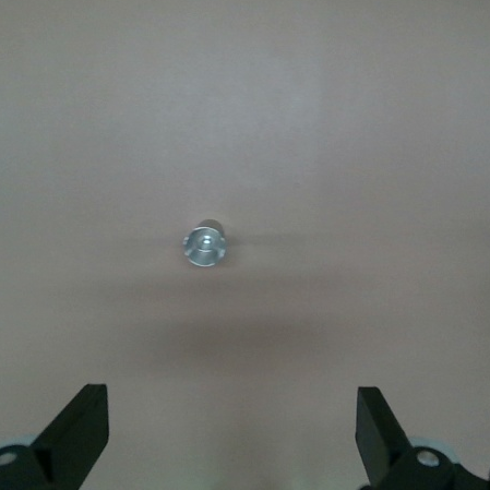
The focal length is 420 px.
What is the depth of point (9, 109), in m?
0.57
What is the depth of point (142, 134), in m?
0.59
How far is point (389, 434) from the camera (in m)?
0.12
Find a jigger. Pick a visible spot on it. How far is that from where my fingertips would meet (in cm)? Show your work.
Where the fingertips would meet: at (234, 392), depth ≈ 16.4 cm
Jigger: at (204, 245), depth ≈ 51.4 cm
Forward = object depth - fingertip depth = 51.4 - 16.4 = 35.0 cm
Right of the fingertips ≈ -5.8 cm
Down from the fingertips ≈ -4.7 cm
Total distance = √(forward² + right² + down²) = √(35.0² + (-5.8)² + (-4.7)²) = 35.8 cm
